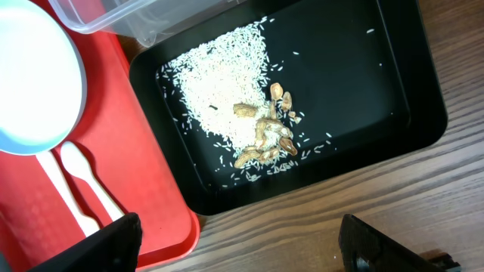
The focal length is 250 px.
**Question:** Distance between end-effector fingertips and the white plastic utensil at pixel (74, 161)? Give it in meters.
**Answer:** 0.300 m.

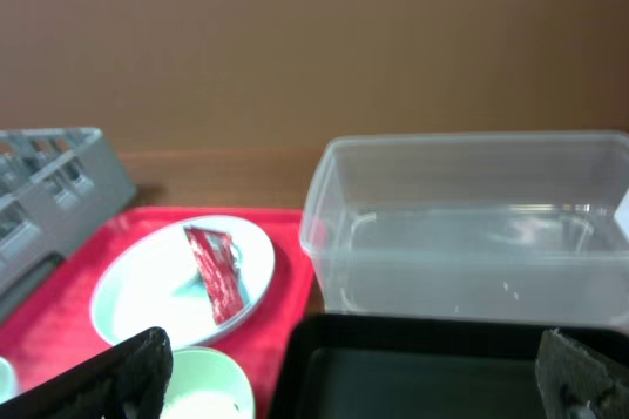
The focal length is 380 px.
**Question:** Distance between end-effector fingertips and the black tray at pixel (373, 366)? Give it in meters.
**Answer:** 0.243 m.

